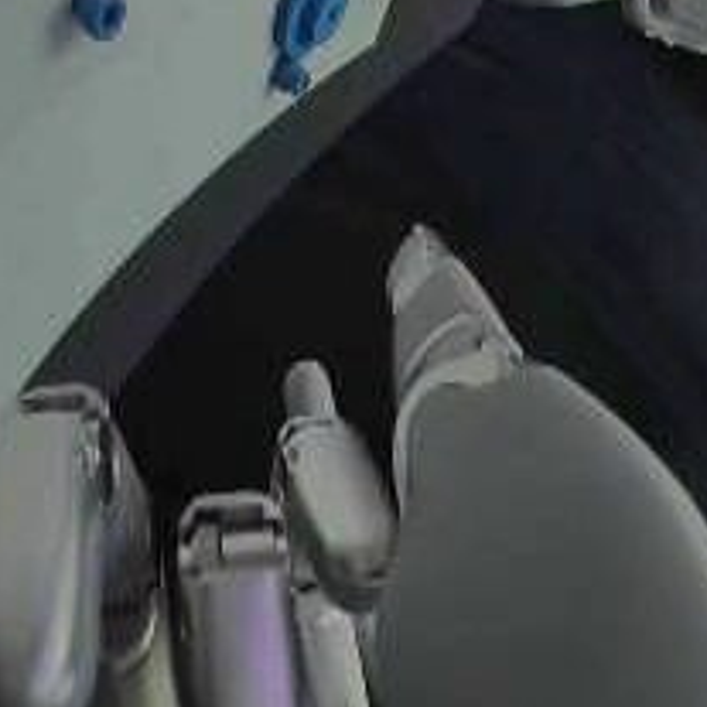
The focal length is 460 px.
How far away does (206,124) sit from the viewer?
25.8 centimetres

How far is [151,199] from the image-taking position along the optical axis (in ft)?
0.81

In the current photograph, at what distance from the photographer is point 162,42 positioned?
185 mm

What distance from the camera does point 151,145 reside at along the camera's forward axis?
0.22m

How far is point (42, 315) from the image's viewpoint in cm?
20.3

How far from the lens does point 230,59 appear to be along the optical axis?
0.24 m

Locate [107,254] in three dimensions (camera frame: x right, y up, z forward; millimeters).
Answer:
(-133, 46, 235)

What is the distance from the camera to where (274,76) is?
0.972ft

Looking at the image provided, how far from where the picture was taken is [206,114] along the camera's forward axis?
0.25 meters

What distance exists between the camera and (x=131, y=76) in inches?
7.09
